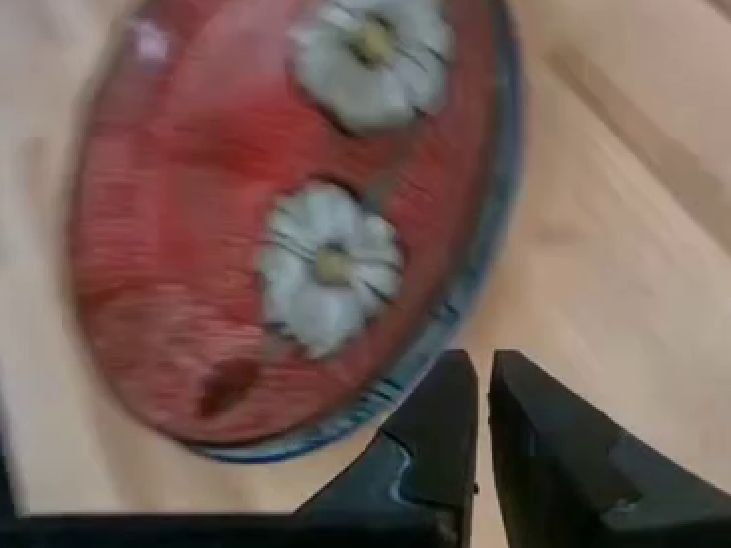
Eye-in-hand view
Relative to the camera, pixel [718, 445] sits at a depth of 14.5 cm.
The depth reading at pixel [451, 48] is 18.7 cm.
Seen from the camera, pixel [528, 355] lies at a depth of 17.8 cm.
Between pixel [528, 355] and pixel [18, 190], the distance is 33.0 cm.
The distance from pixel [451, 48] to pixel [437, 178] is 3.8 cm.
